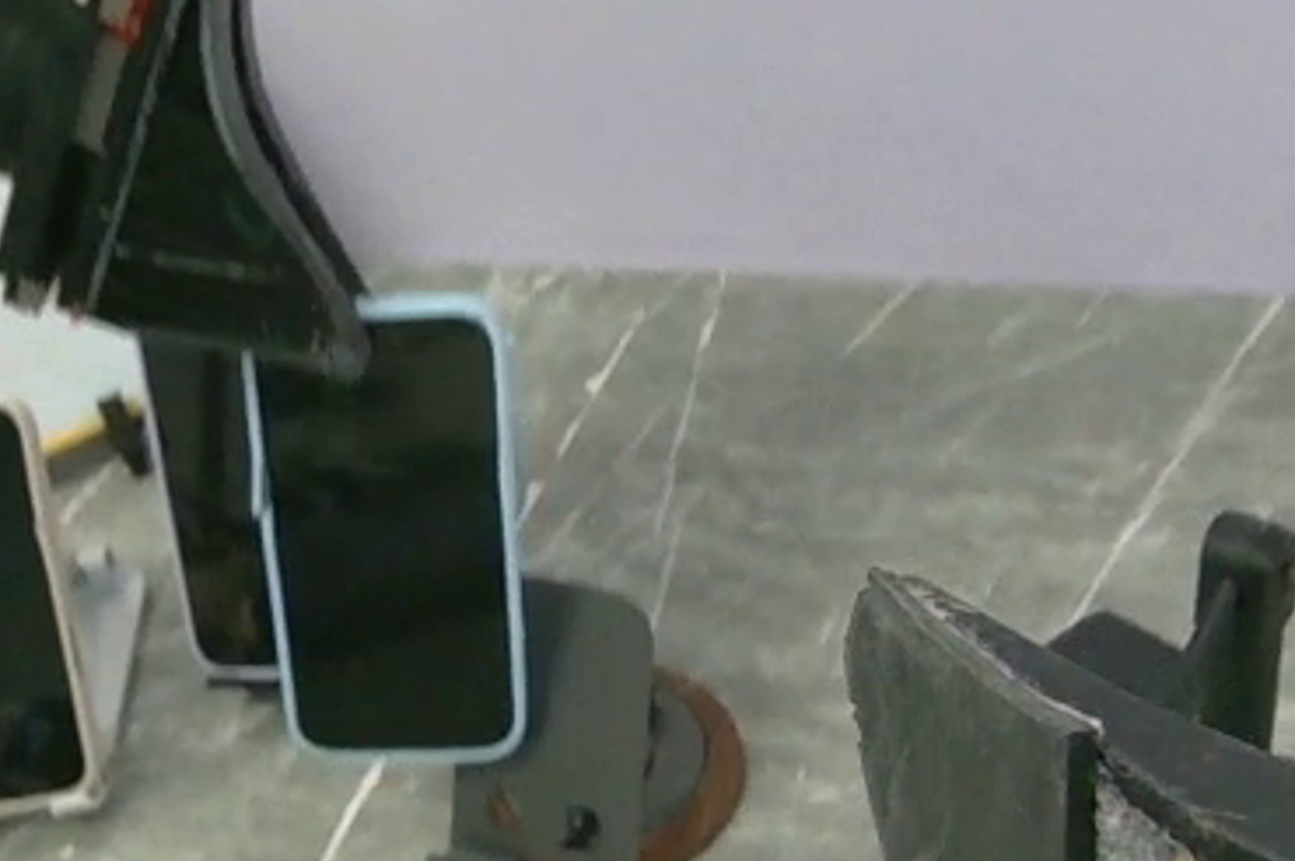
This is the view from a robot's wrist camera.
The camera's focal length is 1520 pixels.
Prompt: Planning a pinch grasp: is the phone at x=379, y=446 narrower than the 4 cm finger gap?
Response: no

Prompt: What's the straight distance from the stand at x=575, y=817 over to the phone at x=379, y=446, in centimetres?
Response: 13.7 cm

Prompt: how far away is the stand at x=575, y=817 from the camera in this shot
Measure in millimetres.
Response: The camera is 479 mm from the stand at x=575, y=817.

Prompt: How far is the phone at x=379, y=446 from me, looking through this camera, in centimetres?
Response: About 44.1 cm.

